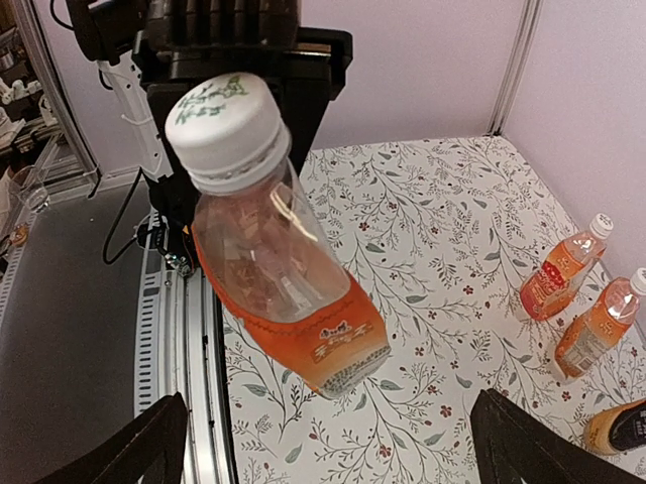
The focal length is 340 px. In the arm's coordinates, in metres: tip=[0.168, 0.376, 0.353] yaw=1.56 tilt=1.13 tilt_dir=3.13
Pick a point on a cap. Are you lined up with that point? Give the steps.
Cap: at (227, 135)
Where the gripper would land, going straight down: (328, 463)
Error right in the picture ≈ -0.023 m
Error up in the picture ≈ 0.050 m
Picture right, in the arm's axes = (cos(yaw), sin(yaw)) = (cos(1.56), sin(1.56)) = (0.011, 1.000)
Picture up, in the arm's axes = (-sin(yaw), cos(yaw)) = (-1.000, 0.011)
Move = error right * picture right + error up * picture up = -0.023 * (0.011, 1.000) + 0.050 * (-1.000, 0.011) = (-0.050, -0.022) m
Goal = tip + move = (0.168, 0.376) + (-0.050, -0.022) = (0.118, 0.354) m
Length of the move = sqrt((-0.050)^2 + (-0.022)^2) = 0.055 m
Lined up (within 0.02 m)? 0.055 >= 0.02, so no
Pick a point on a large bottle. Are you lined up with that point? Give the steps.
Large bottle: at (598, 330)
Where the gripper would land, going straight down: (328, 463)
Error right in the picture ≈ 0.341 m
Error up in the picture ≈ 0.098 m
Picture right, in the arm's axes = (cos(yaw), sin(yaw)) = (cos(1.56), sin(1.56)) = (0.011, 1.000)
Picture up, in the arm's axes = (-sin(yaw), cos(yaw)) = (-1.000, 0.011)
Move = error right * picture right + error up * picture up = 0.341 * (0.011, 1.000) + 0.098 * (-1.000, 0.011) = (-0.094, 0.342) m
Goal = tip + move = (0.168, 0.376) + (-0.094, 0.342) = (0.074, 0.718) m
Length of the move = sqrt((-0.094)^2 + 0.342^2) = 0.355 m
Lined up (within 0.02 m)? 0.355 >= 0.02, so no
